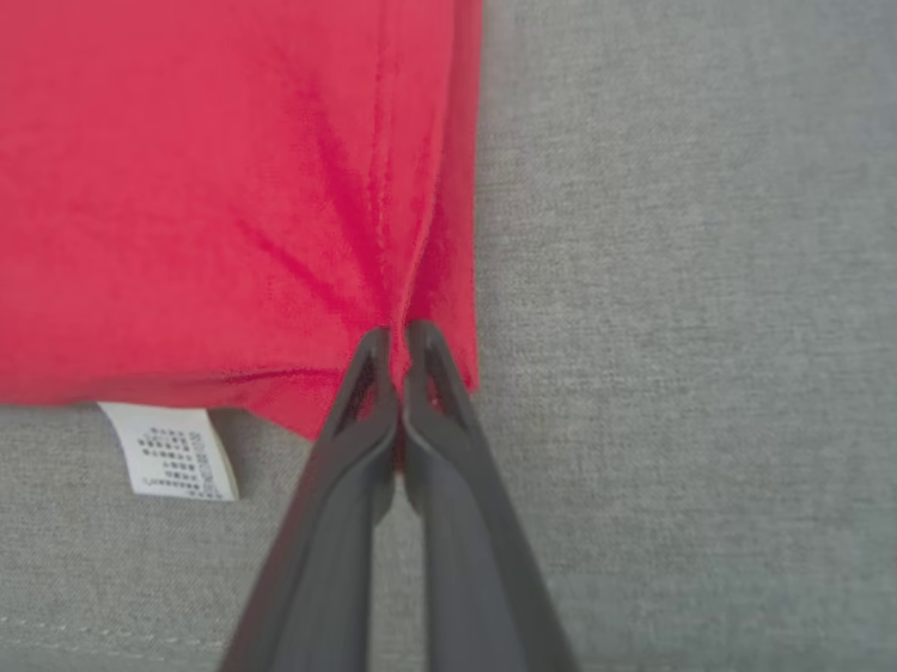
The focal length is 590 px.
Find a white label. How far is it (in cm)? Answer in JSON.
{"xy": [174, 450], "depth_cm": 12.6}
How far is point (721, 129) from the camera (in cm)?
12.0
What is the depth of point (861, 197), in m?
0.110
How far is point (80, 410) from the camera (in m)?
0.137
